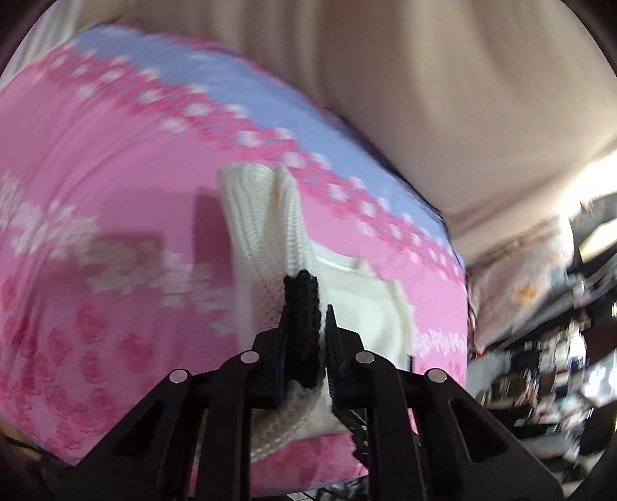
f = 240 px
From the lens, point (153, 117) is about 25.4 cm away.
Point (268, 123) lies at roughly 39.4 cm from the camera.
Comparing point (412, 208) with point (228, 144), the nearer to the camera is point (228, 144).
